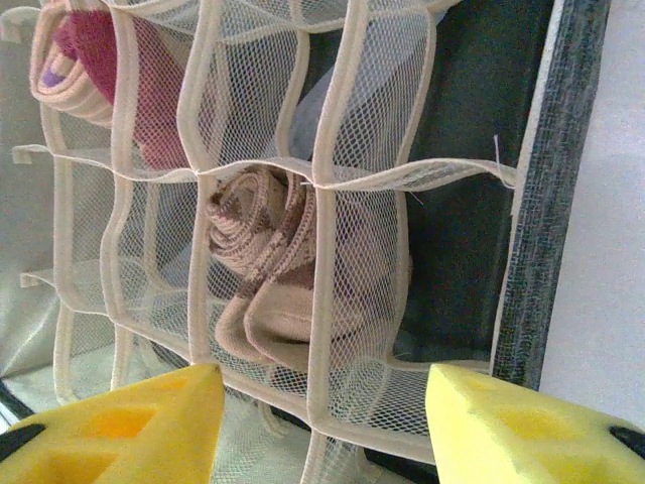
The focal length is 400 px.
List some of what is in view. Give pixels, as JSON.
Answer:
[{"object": "rolled brown-tan checkered sock", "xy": [267, 252]}, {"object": "dark fabric wall", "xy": [549, 202]}]

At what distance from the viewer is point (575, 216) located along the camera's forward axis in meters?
0.159

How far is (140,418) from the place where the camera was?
0.071 m

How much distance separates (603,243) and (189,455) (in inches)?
6.41

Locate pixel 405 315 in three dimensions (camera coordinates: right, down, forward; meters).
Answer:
(0.043, 0.037, 0.200)

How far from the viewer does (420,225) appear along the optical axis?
19.1cm

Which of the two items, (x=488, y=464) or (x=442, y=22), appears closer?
(x=488, y=464)

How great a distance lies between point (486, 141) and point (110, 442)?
16.8cm

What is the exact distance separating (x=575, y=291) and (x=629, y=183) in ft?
0.152

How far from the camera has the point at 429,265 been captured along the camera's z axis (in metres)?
0.190

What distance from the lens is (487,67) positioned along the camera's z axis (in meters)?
0.166

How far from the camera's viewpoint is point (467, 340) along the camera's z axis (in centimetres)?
18.4

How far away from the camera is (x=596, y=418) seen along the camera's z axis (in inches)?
2.59

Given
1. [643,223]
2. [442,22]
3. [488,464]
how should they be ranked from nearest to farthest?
[488,464] → [643,223] → [442,22]

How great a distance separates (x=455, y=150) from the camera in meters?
0.177

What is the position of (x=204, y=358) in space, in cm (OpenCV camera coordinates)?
(-4.8, 4.8, 16.2)

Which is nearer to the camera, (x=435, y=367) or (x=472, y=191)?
(x=435, y=367)

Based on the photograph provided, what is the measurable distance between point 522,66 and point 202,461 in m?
0.176
